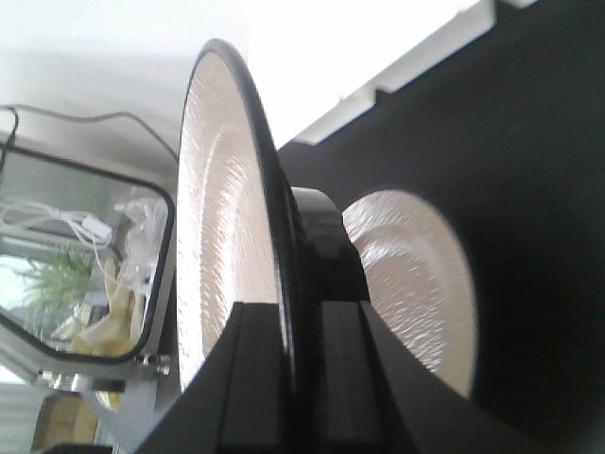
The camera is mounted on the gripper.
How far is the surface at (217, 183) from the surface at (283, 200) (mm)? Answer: 131mm
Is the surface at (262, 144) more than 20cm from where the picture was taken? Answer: no
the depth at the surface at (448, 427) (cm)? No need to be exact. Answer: 7cm
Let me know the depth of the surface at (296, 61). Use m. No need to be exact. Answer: 0.58m
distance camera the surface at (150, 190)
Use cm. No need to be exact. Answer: 106cm
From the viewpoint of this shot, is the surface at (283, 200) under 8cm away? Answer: no
